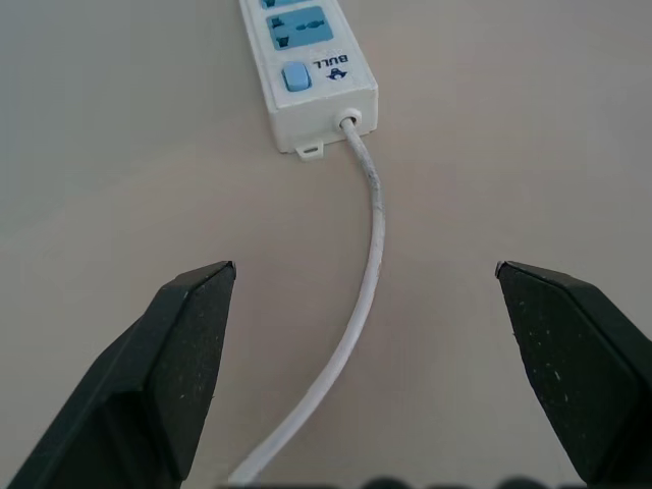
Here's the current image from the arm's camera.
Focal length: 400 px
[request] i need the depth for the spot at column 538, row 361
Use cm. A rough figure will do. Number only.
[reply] 8
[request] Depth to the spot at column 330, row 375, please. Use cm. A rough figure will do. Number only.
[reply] 14
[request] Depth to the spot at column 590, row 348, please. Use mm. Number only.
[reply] 67
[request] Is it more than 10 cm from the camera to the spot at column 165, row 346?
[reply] no
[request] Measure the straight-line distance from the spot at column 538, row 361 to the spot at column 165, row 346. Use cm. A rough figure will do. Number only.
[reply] 7
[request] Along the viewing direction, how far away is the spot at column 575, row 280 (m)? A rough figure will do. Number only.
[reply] 0.08
